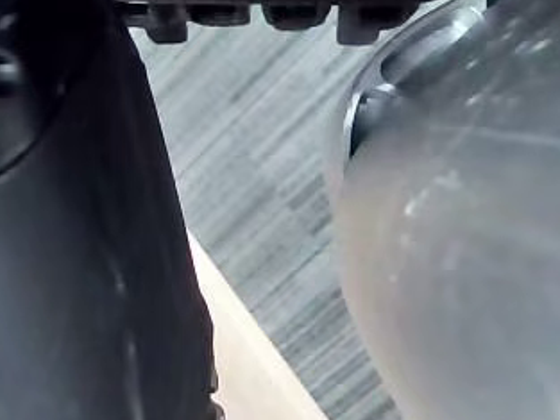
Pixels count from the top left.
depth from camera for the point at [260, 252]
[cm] 71.6cm
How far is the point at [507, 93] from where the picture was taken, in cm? 9.3cm
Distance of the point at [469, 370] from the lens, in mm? 94mm
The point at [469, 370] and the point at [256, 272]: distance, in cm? 63.0cm
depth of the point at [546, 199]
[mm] 81mm
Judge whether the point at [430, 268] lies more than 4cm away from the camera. Yes
